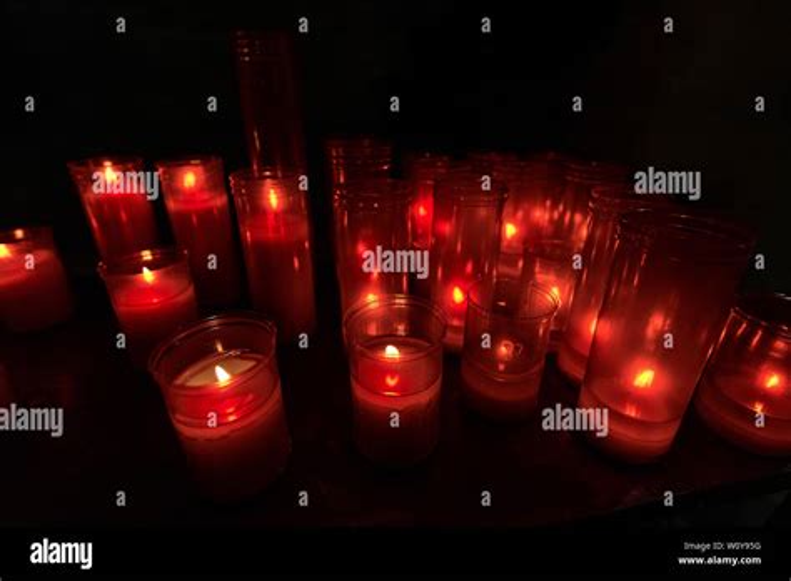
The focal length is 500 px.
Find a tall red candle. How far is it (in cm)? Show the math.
Location: (277, 247)
Edges: (261, 172), (294, 339)
Size in pixels = sqrt((294 - 261)**2 + (339 - 172)**2) = 170 px
True size ~ 14.6 cm
Depth = focal length * true size / size in pixels = 500 * 14.6 / 170 = 42.9 cm
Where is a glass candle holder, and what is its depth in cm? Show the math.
Location: (658, 324)
Edges: (618, 454), (695, 217)
Size in pixels = sqrt((695 - 618)**2 + (454 - 217)**2) = 249 px
True size ~ 16.5 cm
Depth = focal length * true size / size in pixels = 500 * 16.5 / 249 = 33.1 cm
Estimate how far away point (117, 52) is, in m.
0.54
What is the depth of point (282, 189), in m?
0.42
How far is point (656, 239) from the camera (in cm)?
31.2
